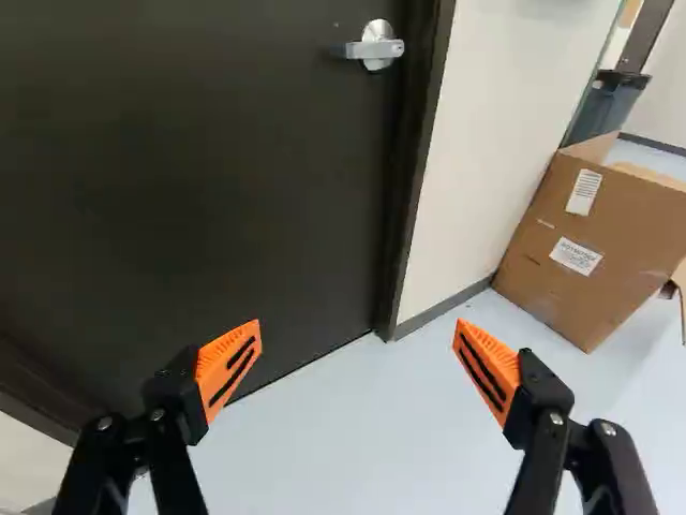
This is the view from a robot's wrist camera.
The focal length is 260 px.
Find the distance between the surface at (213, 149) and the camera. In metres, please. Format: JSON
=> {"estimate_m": 0.455}
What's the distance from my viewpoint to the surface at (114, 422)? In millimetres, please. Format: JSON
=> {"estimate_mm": 103}
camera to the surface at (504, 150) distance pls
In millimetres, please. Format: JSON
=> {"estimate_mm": 764}
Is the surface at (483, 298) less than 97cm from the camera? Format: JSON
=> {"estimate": false}
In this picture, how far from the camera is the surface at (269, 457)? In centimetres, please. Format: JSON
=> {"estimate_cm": 72.6}
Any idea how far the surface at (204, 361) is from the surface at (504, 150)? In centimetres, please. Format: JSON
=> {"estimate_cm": 91.8}
